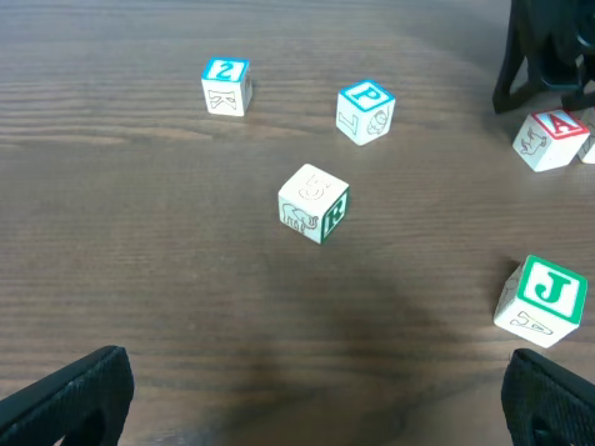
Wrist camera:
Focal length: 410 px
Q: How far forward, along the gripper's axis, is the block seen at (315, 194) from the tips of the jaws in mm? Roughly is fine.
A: About 142 millimeters along the axis.
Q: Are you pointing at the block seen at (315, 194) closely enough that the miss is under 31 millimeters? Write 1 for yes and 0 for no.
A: 1
